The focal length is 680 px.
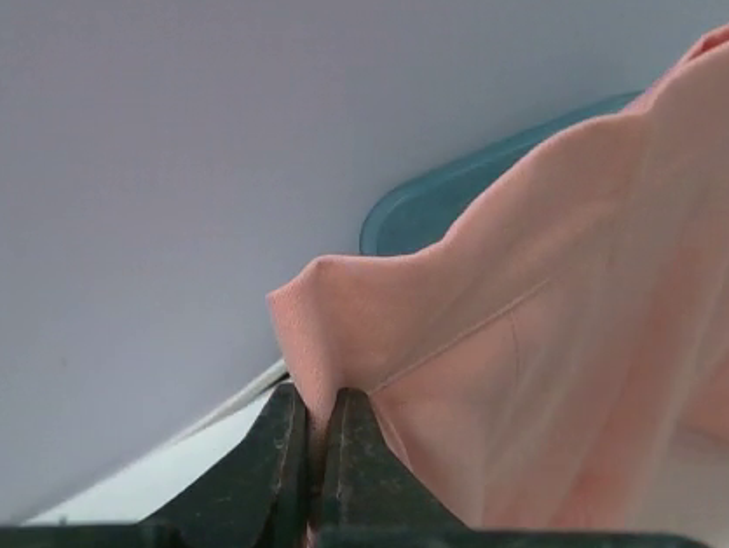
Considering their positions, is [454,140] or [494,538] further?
[454,140]

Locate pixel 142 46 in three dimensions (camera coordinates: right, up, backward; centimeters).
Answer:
(-14.8, 15.1, -46.3)

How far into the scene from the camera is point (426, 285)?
14.7 cm

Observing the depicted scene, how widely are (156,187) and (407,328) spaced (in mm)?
427

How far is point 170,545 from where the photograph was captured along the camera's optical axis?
3.9 cm

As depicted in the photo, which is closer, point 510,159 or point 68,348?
point 68,348

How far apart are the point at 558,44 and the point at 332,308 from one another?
56.2 centimetres

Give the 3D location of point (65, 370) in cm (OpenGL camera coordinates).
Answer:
(-26.5, -8.6, -59.1)

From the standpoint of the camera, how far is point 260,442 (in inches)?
4.18

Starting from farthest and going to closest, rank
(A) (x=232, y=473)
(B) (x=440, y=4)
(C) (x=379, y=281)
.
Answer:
(B) (x=440, y=4), (C) (x=379, y=281), (A) (x=232, y=473)

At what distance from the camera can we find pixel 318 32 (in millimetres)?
518

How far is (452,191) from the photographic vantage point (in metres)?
0.685

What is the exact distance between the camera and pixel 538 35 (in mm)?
609

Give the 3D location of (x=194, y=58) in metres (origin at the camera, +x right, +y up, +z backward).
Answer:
(-0.119, 0.150, -0.485)

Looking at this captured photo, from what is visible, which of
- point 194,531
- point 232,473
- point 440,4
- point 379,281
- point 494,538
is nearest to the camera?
point 494,538

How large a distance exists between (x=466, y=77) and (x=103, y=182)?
12.35 inches

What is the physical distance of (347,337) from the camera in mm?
138

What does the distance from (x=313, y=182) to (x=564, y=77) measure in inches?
10.13

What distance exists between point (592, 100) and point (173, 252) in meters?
0.426

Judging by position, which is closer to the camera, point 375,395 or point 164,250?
point 375,395

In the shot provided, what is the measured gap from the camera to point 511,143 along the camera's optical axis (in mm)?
677

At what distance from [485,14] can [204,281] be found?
12.83 inches

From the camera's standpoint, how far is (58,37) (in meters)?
0.437
